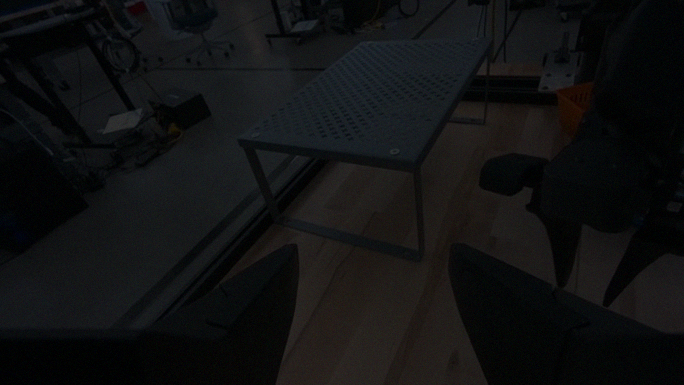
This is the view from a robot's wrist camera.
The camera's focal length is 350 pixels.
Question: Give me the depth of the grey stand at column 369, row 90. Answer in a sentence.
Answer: I'd estimate 429 mm.

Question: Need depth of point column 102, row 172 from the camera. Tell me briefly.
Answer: 2621 mm, roughly.

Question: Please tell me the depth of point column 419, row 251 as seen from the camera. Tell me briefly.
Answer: 380 mm, roughly.

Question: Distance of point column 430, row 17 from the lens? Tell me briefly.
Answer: About 3886 mm.

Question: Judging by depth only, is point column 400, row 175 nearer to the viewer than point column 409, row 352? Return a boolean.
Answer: false

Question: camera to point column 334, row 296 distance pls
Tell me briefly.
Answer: Looks like 368 mm.

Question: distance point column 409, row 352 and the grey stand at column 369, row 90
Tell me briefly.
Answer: About 297 mm.

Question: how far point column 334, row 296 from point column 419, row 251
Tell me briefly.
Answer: Roughly 105 mm in a straight line.

